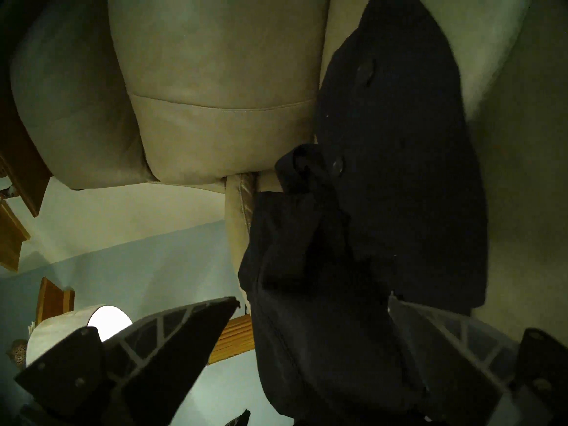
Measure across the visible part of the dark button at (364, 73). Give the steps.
Actual span ~ 2.2 cm
Edge pixels: (363, 86), (367, 59)
Apparent span = sqrt((367 - 363)**2 + (86 - 59)**2) = 27 px
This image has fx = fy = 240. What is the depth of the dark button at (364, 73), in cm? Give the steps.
Distance from the camera = focal length * actual span / apparent span = 240 * 2.2 / 27 = 19.6 cm
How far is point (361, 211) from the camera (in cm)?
22.4
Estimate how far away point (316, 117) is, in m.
0.285
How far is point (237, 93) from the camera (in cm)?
35.0
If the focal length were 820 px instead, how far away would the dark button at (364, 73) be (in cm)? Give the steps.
Distance from the camera = focal length * actual span / apparent span = 820 * 2.2 / 27 = 66.8 cm
